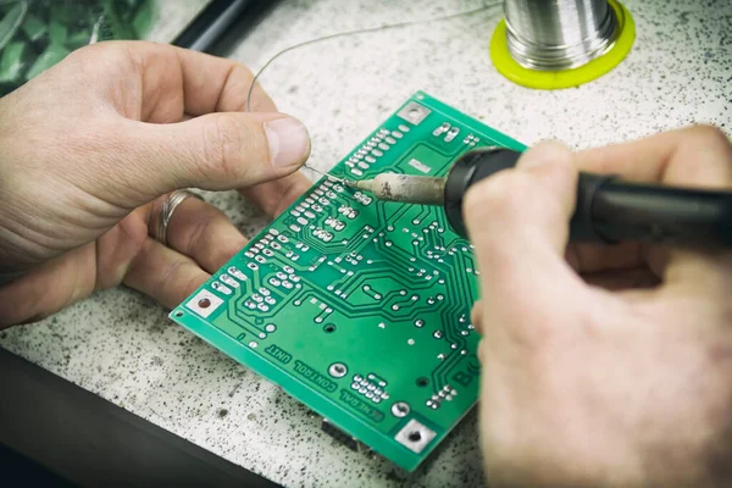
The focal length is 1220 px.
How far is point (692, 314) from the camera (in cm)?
29.4
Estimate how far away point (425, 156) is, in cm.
41.4
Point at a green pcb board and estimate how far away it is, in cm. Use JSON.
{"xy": [360, 297], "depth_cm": 38.0}
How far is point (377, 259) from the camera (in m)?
0.39
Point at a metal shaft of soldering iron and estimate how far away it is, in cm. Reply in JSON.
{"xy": [404, 188], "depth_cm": 36.3}
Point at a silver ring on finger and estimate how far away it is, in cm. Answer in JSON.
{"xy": [170, 211], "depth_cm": 44.2}
